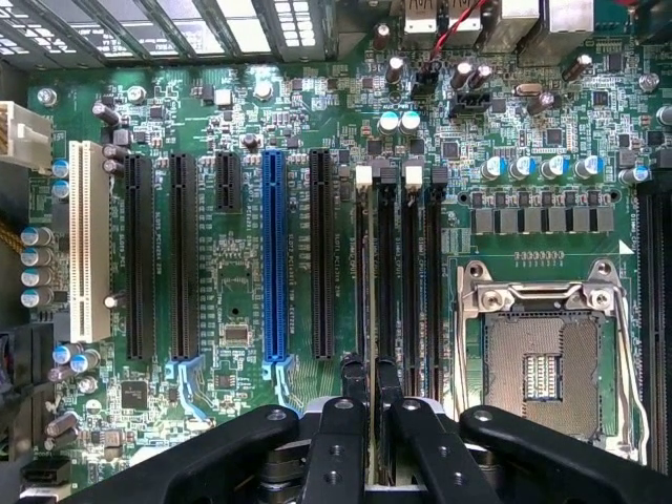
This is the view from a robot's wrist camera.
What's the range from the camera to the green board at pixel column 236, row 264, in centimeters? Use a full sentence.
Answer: The camera sees the green board at pixel column 236, row 264 at a depth of 18.6 centimeters.
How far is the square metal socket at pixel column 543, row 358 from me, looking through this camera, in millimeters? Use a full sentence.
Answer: The square metal socket at pixel column 543, row 358 appears at a camera distance of 179 millimeters.
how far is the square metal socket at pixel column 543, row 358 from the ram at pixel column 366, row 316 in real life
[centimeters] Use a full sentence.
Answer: The distance of the ram at pixel column 366, row 316 from the square metal socket at pixel column 543, row 358 is about 7.9 centimeters.
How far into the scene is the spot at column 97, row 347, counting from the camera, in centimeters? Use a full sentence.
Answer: In this image, the depth of the spot at column 97, row 347 is roughly 18.7 centimeters.
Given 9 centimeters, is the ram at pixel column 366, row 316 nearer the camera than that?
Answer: No
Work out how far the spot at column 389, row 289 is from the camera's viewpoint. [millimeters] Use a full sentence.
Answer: The camera sees the spot at column 389, row 289 at a depth of 180 millimeters.
